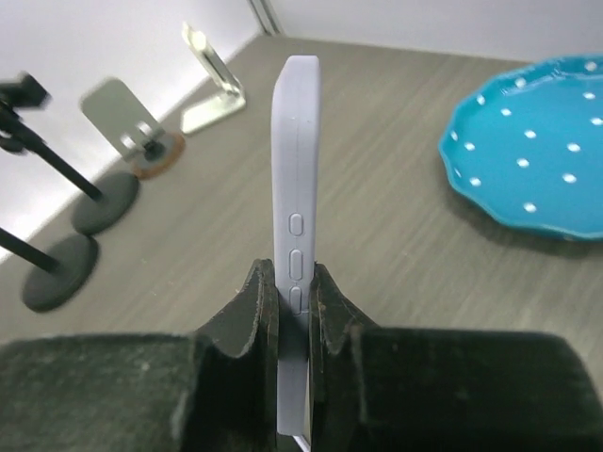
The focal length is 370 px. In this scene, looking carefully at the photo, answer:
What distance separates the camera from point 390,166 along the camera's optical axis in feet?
1.21

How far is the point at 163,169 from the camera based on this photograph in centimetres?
53.6

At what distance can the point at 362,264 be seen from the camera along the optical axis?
31.6 cm

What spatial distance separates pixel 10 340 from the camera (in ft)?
1.48

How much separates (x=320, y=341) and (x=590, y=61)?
0.39 m

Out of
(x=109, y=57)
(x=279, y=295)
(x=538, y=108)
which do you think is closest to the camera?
(x=279, y=295)

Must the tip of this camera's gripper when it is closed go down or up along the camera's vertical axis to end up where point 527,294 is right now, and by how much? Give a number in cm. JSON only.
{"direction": "down", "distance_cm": 2.7}

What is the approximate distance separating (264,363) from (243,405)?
0.02 metres

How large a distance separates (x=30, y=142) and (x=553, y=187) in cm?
54.2

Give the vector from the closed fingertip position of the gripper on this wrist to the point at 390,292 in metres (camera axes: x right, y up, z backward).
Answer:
(0.073, -0.032, -0.142)

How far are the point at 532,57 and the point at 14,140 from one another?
0.58 metres

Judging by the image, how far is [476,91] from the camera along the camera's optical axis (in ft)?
1.14

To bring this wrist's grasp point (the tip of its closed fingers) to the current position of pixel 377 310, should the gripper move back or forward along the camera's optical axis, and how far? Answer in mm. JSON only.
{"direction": "forward", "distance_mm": 137}

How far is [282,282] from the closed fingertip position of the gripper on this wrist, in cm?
3.6

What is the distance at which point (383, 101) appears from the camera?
43.4cm

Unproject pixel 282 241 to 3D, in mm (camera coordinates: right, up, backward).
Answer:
(-6, -4, -106)

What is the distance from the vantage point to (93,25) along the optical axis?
0.56 m

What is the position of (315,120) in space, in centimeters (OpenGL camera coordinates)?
(0.3, 2.6, -9.0)

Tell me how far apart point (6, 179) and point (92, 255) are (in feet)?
0.82

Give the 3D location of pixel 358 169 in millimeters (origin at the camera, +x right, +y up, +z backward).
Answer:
(58, 60, -384)

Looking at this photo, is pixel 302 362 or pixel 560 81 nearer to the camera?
pixel 302 362

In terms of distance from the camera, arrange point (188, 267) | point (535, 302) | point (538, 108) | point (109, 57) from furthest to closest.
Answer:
point (109, 57) → point (188, 267) → point (538, 108) → point (535, 302)

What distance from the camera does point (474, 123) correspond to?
13.52 inches

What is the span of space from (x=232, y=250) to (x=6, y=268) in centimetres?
41.3

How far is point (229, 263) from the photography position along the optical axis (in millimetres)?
378

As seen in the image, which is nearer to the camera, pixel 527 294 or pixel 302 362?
pixel 302 362

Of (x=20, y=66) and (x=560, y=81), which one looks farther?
(x=20, y=66)
